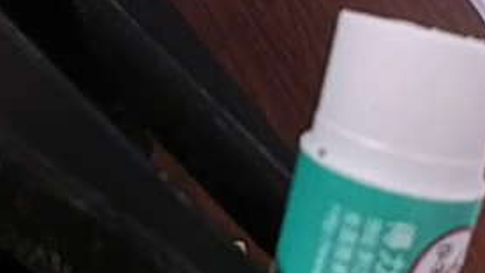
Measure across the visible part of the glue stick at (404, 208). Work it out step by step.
Real size ≈ 1.8 cm
Opposite edges: (296, 174), (471, 229)
Apparent size = √((471 - 296)² + (229 - 174)²) = 183 px
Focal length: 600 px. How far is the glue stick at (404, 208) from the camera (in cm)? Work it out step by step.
Distance from the camera = focal length × real size / apparent size = 600 × 1.8 / 183 = 5.9 cm
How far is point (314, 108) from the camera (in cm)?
49.2
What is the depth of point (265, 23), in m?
0.519
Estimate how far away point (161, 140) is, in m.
0.087
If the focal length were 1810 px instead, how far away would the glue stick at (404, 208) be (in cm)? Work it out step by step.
Distance from the camera = focal length × real size / apparent size = 1810 × 1.8 / 183 = 17.8 cm
